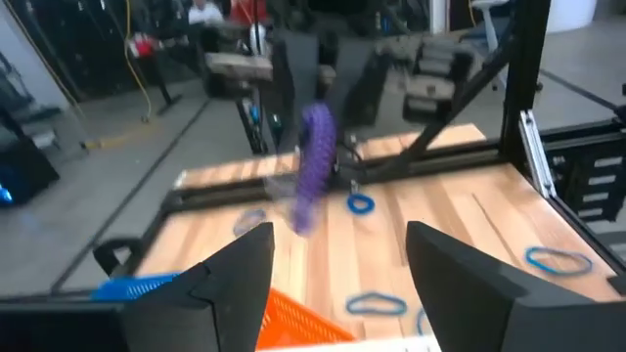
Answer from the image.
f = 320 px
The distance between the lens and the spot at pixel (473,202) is 21.6 inches.
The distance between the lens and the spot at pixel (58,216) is 107.4 inches.
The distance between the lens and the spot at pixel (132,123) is 175.9 inches.
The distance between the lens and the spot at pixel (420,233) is 3.8 inches.
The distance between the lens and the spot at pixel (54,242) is 95.0 inches.
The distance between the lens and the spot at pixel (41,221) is 107.4 inches.
